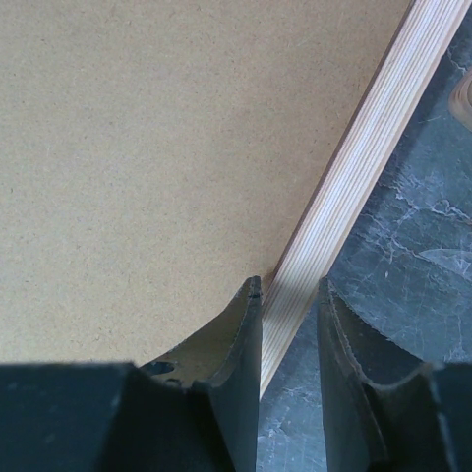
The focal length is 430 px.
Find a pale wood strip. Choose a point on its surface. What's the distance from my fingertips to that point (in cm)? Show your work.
Where the fingertips would meet: pixel (291, 286), depth ~ 14.9 cm
Pale wood strip: pixel (368, 157), depth ~ 14.9 cm
Ahead = object depth - fingertip depth = 14.9 - 14.9 = 0.0 cm
Right of the fingertips ~ 2.7 cm
Down from the fingertips ~ -4.5 cm
Distance = sqrt(ahead**2 + right**2 + down**2) = sqrt(0.0**2 + 2.7**2 + (-4.5)**2) = 5.2 cm
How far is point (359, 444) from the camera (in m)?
0.063
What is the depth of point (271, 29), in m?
0.146
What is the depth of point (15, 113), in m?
0.154
